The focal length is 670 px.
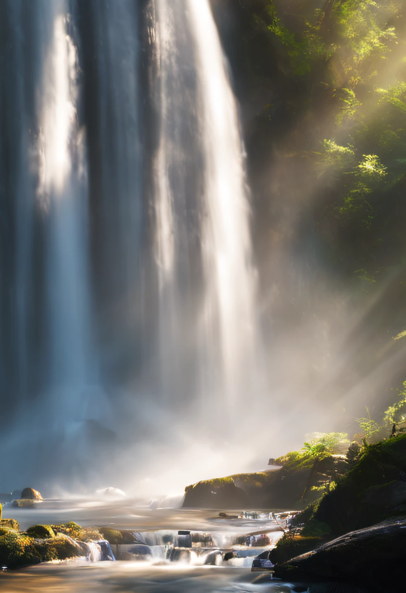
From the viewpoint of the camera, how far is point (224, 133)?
855 inches

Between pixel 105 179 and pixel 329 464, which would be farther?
pixel 105 179

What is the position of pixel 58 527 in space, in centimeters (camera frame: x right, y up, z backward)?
(-201, -317, -951)

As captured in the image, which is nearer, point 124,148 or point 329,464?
point 329,464

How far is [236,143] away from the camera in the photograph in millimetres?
22063

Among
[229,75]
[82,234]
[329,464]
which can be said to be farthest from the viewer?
[229,75]

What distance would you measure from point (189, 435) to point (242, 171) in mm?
8777

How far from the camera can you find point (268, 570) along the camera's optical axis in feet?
25.0

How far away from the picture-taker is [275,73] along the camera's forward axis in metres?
23.1

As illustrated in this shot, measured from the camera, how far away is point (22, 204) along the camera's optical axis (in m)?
17.6

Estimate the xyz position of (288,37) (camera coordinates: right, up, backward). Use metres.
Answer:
(3.05, 9.24, -23.31)

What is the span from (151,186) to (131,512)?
1054 cm

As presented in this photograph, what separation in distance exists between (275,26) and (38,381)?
14.6 m

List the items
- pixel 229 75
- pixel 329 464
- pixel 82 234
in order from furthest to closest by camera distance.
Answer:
pixel 229 75, pixel 82 234, pixel 329 464

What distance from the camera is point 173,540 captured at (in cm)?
936

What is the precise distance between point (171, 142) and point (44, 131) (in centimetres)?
430

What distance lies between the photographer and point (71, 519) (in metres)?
11.7

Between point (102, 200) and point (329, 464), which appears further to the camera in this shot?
point (102, 200)

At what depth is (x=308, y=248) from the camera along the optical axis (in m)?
23.8

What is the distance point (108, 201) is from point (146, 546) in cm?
1214

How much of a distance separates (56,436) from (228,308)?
6.88 m

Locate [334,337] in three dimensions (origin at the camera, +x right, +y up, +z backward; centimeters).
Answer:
(451, -139, -2348)

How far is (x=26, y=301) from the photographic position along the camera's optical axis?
58.4 ft
